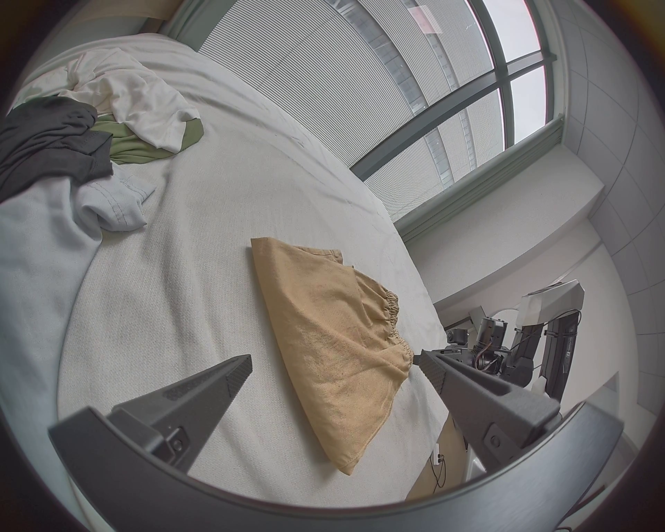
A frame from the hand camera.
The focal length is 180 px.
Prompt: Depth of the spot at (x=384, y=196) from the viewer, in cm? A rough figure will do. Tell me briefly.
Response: The spot at (x=384, y=196) has a depth from the camera of 155 cm.

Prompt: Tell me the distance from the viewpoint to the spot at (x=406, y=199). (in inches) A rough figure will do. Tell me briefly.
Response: Relative to the camera, the spot at (x=406, y=199) sits at a depth of 63 in.

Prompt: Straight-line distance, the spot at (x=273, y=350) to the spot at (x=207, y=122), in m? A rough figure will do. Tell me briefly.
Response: As the crow flies, the spot at (x=273, y=350) to the spot at (x=207, y=122) is 0.40 m.

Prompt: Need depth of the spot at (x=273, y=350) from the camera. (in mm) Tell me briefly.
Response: The spot at (x=273, y=350) lies at roughly 166 mm from the camera.

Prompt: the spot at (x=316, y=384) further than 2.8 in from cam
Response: yes

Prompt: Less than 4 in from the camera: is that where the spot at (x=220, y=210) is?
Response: no

